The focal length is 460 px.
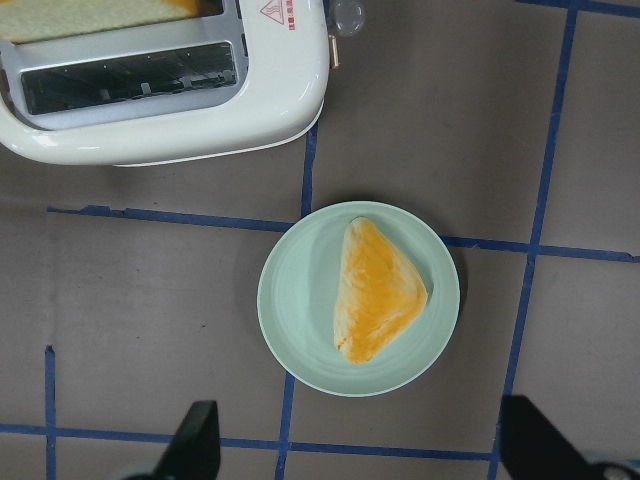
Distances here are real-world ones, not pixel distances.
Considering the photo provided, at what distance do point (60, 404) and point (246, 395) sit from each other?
0.632 ft

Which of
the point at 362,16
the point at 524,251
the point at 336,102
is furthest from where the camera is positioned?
the point at 524,251

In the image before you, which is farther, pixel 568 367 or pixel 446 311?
pixel 568 367

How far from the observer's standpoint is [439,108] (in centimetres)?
45.0

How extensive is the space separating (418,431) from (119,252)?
0.367 meters

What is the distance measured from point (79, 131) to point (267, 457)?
38.6 cm

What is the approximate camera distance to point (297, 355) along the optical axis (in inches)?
18.66

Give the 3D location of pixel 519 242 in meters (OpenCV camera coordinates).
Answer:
(0.200, 0.006, 0.477)

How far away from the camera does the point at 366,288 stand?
0.430 m

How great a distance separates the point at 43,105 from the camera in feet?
0.968

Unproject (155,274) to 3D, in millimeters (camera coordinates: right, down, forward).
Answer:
(-170, 38, 462)

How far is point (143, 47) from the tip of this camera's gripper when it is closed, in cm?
24.4

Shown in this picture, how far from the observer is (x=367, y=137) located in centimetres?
45.1

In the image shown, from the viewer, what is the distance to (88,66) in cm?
28.6

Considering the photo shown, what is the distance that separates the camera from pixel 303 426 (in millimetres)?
498

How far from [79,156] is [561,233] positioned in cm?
44.4

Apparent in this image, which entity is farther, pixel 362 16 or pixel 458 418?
pixel 458 418

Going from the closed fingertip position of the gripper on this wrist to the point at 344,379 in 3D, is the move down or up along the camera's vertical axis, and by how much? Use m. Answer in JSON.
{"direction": "down", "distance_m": 0.089}

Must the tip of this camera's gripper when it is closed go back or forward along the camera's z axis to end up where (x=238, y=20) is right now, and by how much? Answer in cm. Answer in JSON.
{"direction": "forward", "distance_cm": 12.1}

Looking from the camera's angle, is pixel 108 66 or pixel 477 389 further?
pixel 477 389

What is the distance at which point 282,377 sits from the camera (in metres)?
0.488

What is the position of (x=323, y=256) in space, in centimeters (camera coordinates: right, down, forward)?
(-0.3, 2.0, 46.3)

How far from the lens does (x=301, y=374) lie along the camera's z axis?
47.2 cm

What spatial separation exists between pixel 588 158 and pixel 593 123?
3.5cm

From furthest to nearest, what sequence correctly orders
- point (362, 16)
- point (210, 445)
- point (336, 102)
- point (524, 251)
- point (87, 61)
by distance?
point (524, 251)
point (336, 102)
point (362, 16)
point (87, 61)
point (210, 445)

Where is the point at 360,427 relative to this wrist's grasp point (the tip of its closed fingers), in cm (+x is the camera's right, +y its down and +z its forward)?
(2.7, 14.7, 34.3)

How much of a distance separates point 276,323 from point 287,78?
26.1cm
